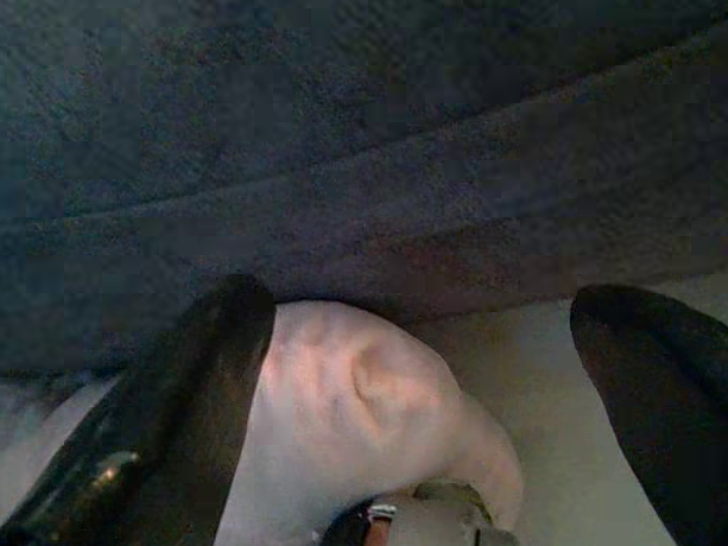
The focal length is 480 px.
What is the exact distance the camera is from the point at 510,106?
11.7 centimetres

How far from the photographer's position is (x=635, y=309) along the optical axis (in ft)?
0.268

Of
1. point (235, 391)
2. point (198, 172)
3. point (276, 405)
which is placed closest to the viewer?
point (235, 391)

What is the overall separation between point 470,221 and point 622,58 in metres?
0.062

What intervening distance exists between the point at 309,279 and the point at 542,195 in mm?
86

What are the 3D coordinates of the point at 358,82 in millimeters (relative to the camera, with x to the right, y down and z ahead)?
(-1, -46, 115)

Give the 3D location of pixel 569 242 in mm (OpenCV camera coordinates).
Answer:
(74, -11, 172)

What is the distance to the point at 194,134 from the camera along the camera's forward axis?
12.7 cm

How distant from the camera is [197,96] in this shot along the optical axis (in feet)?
0.394

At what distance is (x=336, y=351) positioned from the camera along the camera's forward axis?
6.90 inches

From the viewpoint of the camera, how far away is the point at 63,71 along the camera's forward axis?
0.121 meters

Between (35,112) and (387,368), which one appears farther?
(387,368)

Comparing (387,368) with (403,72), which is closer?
(403,72)

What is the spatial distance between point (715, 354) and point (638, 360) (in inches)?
0.54

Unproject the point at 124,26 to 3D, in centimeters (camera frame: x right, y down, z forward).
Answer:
(-5.7, -5.9, 11.4)

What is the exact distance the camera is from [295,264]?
0.169 m

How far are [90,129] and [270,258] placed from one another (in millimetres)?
65

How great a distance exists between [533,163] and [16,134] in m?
0.144

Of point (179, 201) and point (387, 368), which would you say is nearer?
point (179, 201)

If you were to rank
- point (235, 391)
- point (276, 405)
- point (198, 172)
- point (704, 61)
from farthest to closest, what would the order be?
1. point (276, 405)
2. point (198, 172)
3. point (704, 61)
4. point (235, 391)

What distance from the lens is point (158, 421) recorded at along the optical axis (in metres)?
0.060

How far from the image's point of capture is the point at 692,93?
115mm

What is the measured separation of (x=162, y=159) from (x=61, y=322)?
0.108 m
